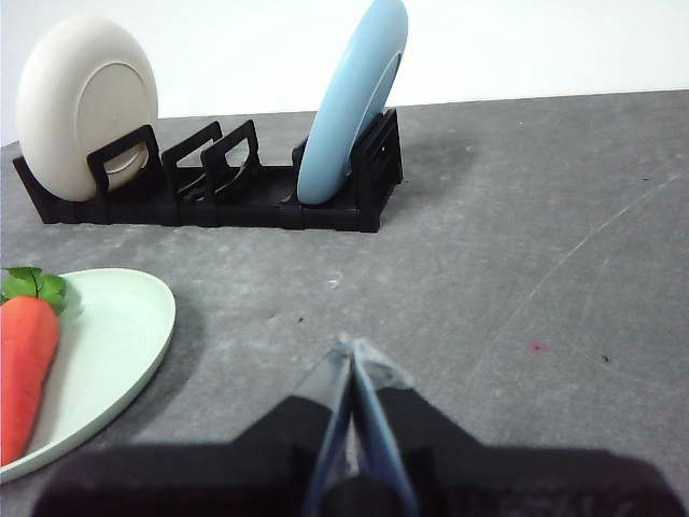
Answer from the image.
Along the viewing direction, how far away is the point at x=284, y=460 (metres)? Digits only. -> 0.055
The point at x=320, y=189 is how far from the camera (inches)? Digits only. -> 16.4
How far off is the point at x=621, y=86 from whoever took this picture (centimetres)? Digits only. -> 65.1
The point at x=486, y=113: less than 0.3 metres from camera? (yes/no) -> No.
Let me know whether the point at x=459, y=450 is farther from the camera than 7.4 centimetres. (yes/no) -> No.
